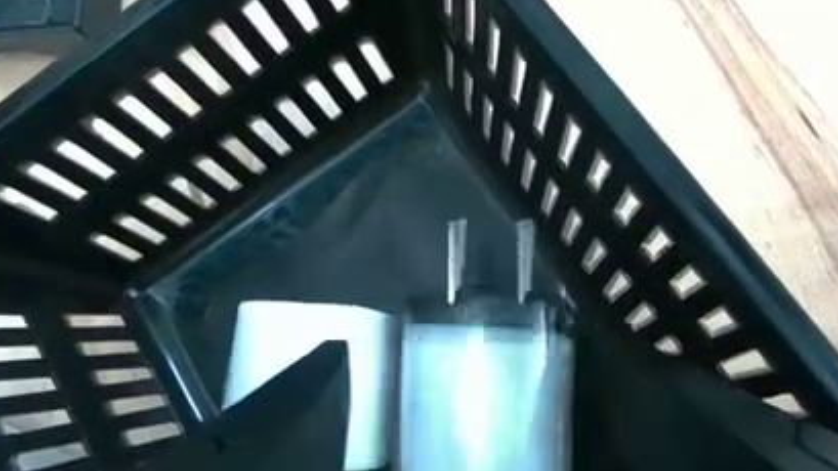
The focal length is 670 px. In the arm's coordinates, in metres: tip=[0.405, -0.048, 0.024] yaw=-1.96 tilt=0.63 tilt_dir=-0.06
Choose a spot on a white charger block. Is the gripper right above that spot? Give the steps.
White charger block: at (482, 467)
Going straight down, the gripper lands at: (497, 379)
Offset right in the picture ~ -0.002 m
Offset up in the picture ~ -0.014 m
Picture right, in the arm's axes = (cos(yaw), sin(yaw)) = (cos(-1.96), sin(-1.96)) = (-0.379, -0.925)
Picture up, in the arm's axes = (-sin(yaw), cos(yaw)) = (0.925, -0.379)
Move = offset right * picture right + offset up * picture up = -0.002 * (-0.379, -0.925) + (-0.014) * (0.925, -0.379) = (-0.012, 0.007) m
Goal = tip + move = (0.405, -0.048) + (-0.012, 0.007) = (0.393, -0.041) m
Length of the move = sqrt((-0.012)**2 + 0.007**2) = 0.014 m
Lined up (within 0.02 m)? 0.014 < 0.02, so yes
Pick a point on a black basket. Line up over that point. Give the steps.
Black basket: at (132, 203)
Going straight down, the gripper lands at: (497, 379)
Offset right in the picture ~ -0.073 m
Offset up in the picture ~ 0.036 m
Picture right, in the arm's axes = (cos(yaw), sin(yaw)) = (cos(-1.96), sin(-1.96)) = (-0.379, -0.925)
Picture up, in the arm's axes = (-sin(yaw), cos(yaw)) = (0.925, -0.379)
Move = offset right * picture right + offset up * picture up = -0.073 * (-0.379, -0.925) + 0.036 * (0.925, -0.379) = (0.061, 0.054) m
Goal = tip + move = (0.405, -0.048) + (0.061, 0.054) = (0.466, 0.006) m
Length of the move = sqrt(0.061**2 + 0.054**2) = 0.081 m
Lined up to begin with (within 0.02 m)? 0.081 >= 0.02, so no
